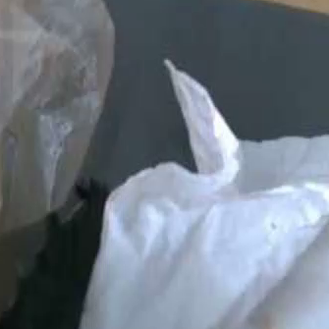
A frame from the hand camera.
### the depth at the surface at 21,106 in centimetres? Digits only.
11.2

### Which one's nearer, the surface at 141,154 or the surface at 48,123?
surface at 48,123

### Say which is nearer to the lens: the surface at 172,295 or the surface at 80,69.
surface at 172,295

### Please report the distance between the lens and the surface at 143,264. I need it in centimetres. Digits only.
9.4

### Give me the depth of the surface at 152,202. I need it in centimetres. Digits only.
9.7

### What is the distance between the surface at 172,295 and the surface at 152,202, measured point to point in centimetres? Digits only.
1.4

